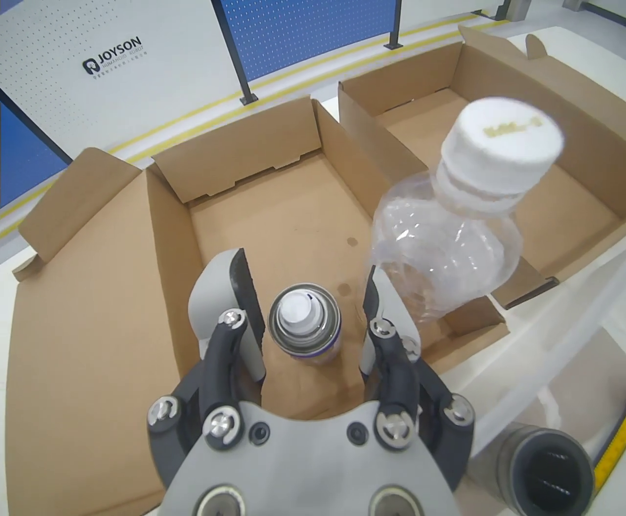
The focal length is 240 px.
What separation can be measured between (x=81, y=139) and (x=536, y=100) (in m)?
2.575

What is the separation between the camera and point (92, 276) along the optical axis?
0.238 meters

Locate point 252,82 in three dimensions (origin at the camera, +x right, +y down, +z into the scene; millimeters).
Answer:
(-481, -1574, 1909)

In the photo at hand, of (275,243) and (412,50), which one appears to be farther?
(412,50)

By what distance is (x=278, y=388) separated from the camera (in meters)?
0.206

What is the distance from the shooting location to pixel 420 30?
212.0cm

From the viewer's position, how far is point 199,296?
0.105 meters

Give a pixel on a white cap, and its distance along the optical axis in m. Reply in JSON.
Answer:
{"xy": [502, 146], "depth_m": 0.056}

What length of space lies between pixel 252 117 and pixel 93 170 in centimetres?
19.0

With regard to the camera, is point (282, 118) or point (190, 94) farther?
point (190, 94)

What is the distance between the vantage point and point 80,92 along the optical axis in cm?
143.9

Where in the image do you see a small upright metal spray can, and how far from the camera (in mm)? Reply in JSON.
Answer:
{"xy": [306, 327], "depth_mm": 121}

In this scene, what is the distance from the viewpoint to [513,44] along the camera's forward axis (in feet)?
1.287

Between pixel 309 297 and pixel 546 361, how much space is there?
22.7cm

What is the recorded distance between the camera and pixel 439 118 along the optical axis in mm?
331

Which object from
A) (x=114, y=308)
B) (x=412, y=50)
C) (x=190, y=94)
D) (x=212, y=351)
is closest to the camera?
(x=212, y=351)

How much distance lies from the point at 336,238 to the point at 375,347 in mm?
189

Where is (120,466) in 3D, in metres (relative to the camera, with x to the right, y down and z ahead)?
(-0.134, 0.141, 0.151)

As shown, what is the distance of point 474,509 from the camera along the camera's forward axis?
15.2cm
